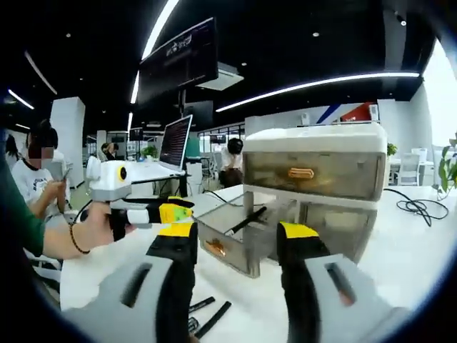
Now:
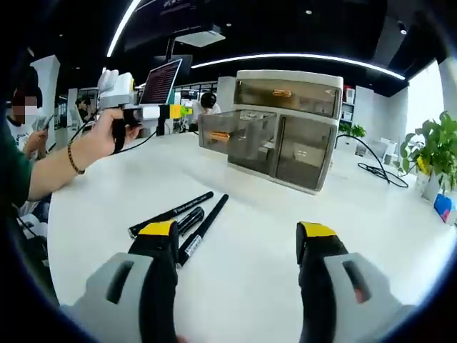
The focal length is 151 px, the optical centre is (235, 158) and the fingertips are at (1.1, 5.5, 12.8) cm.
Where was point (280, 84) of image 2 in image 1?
[298, 157]
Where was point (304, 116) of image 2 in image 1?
[332, 202]
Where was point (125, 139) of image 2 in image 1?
[125, 229]
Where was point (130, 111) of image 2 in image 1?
[116, 211]
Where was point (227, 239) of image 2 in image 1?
out of view
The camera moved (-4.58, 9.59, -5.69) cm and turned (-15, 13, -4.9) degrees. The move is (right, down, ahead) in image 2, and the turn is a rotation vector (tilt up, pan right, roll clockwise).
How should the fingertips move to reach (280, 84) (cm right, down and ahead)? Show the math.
Match in image 1: (298, 157)
Lens distortion: too large to triangulate
Depth by eye ≈ 25.8 cm
Right of the camera ≈ 8.9 cm
Down from the camera ≈ -14.4 cm
Offset = (right, down, depth) − fingertips = (8.9, -14.4, 25.8) − (1.1, 5.5, 12.8) = (7.8, -19.9, 13.0) cm
Between the fingers? no
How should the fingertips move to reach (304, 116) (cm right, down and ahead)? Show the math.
Match in image 1: (332, 202)
Lens distortion: too large to triangulate
Depth by eye ≈ 24.6 cm
Right of the camera ≈ 12.6 cm
Down from the camera ≈ -7.8 cm
Offset = (right, down, depth) − fingertips = (12.6, -7.8, 24.6) − (1.1, 5.5, 12.8) = (11.5, -13.3, 11.8) cm
Between the fingers? no
